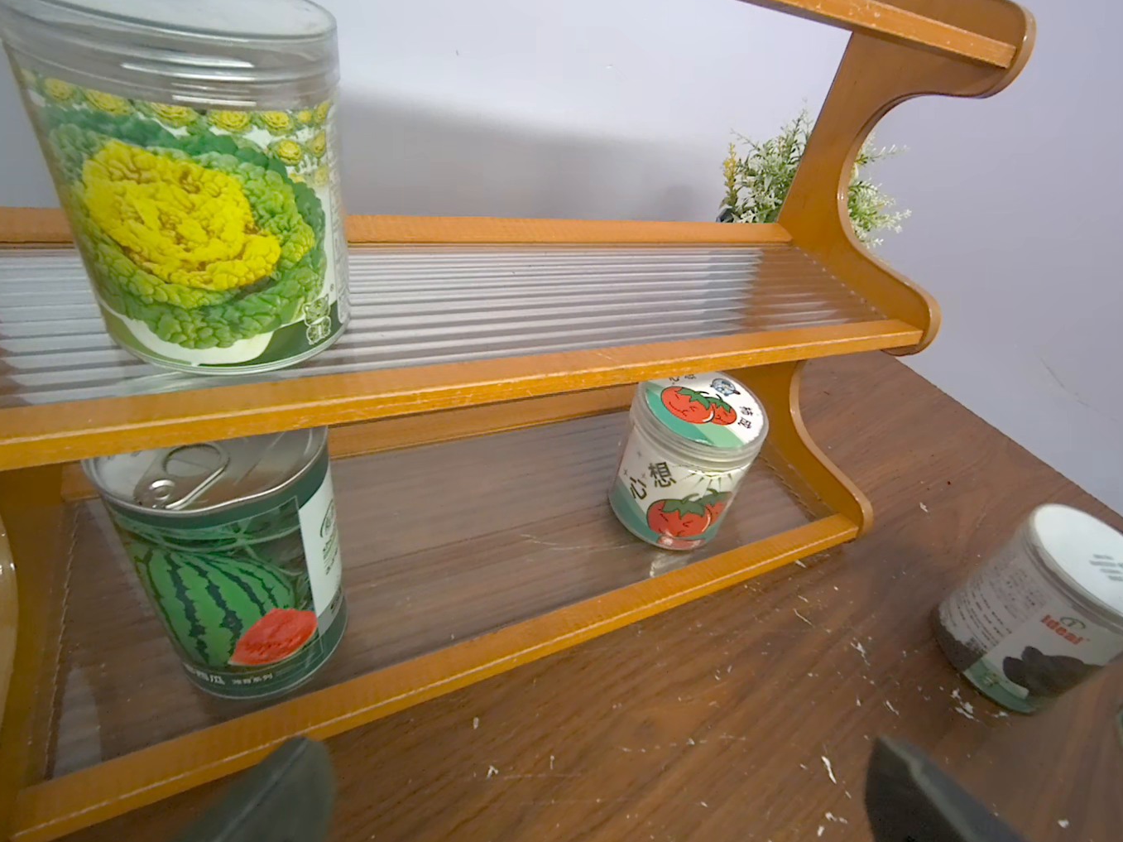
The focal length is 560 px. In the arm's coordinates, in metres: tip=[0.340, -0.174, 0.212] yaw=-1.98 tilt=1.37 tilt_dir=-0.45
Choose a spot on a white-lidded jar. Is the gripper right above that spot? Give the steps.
White-lidded jar: at (1058, 609)
Going straight down, the gripper lands: below the image
Gap right in the image ≈ 0.296 m
Gap up in the image ≈ 0.146 m
Image right, in the arm's axes = (cos(yaw), sin(yaw)) = (cos(-1.98), sin(-1.98)) = (-0.398, -0.917)
Image up, in the arm's axes = (-sin(yaw), cos(yaw)) = (0.917, -0.398)
Move = gap right × image right + gap up × image up = 0.296 × (-0.398, -0.917) + 0.146 × (0.917, -0.398) = (0.016, -0.330) m
Goal = tip + move = (0.340, -0.174) + (0.016, -0.330) = (0.356, -0.504) m
Length of the move = √(0.016² + (-0.330)²) = 0.330 m
Lined up (within 0.02 m)? 0.330 ≥ 0.02, so no
